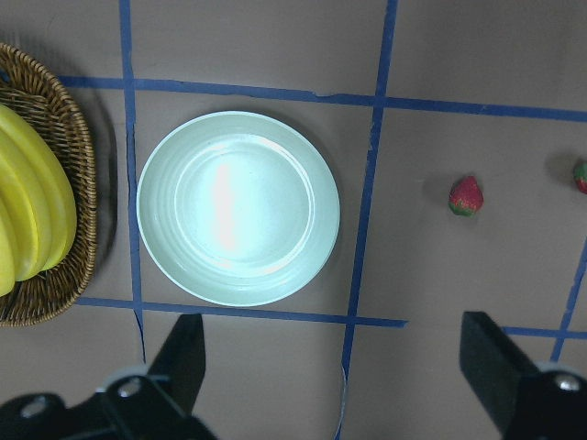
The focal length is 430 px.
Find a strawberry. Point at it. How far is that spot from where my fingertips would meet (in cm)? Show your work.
Where the fingertips would meet: pixel (331, 322), depth ≈ 15.9 cm
Strawberry: pixel (465, 199), depth ≈ 40.6 cm
Ahead = object depth - fingertip depth = 40.6 - 15.9 = 24.7 cm
Right of the fingertips ≈ 14.5 cm
Down from the fingertips ≈ -5.7 cm
Straight-line distance = √(ahead² + right² + down²) = √(24.7² + 14.5² + (-5.7)²) = 29.2 cm
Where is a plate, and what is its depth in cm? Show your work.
Position in the image: (239, 208)
Edges: (137, 209), (338, 209)
Span in the image = 338 - 137 = 201 px
True span ≈ 19.6 cm
Distance from the camera = focal length · true span / span in the image = 430 · 19.6 / 201 = 41.9 cm
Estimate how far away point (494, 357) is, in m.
0.12
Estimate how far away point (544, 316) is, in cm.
47.4
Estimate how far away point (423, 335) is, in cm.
48.3
